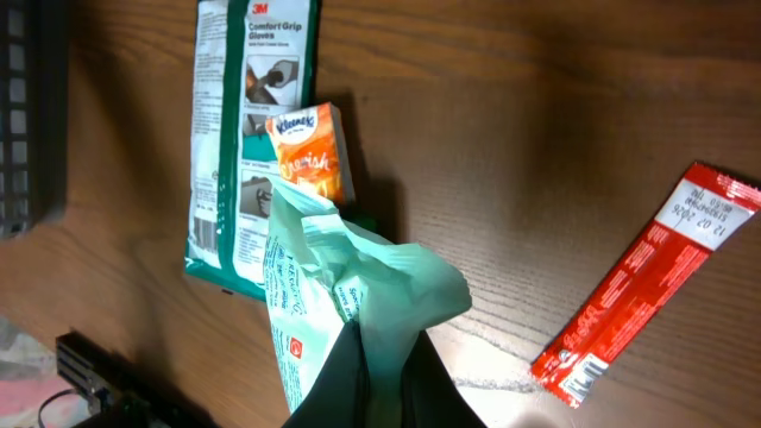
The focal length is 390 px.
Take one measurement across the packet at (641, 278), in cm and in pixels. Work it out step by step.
Physical size ~ 15.7 cm
Opposite edges: (544, 385), (733, 178)
Size in pixels = sqrt((733 - 544)**2 + (385 - 178)**2) = 280 px
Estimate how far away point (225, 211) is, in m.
0.35
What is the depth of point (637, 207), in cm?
21.6
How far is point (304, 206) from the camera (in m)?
0.13
